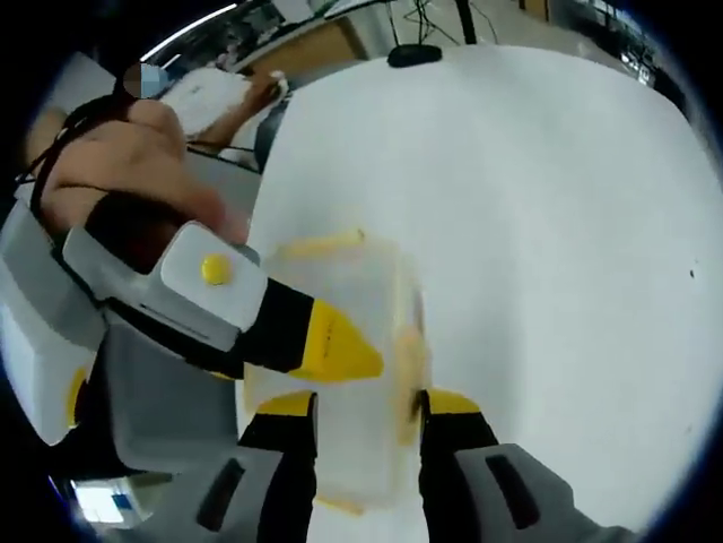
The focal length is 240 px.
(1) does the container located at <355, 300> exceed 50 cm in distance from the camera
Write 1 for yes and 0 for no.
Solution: 0
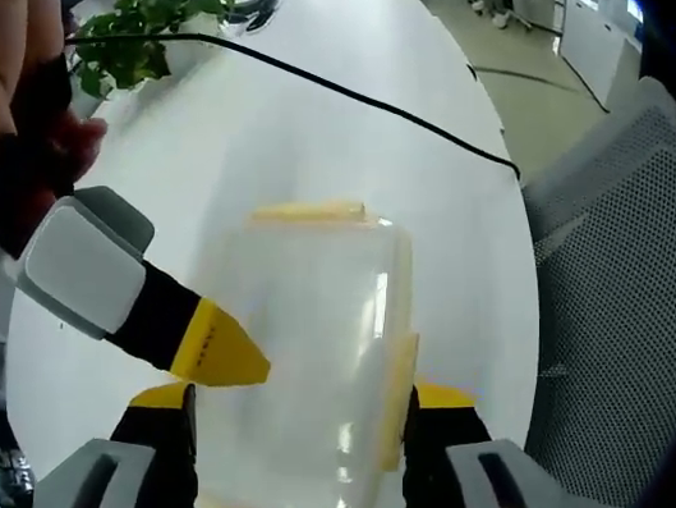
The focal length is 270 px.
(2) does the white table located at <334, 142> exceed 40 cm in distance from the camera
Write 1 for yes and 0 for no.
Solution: 0
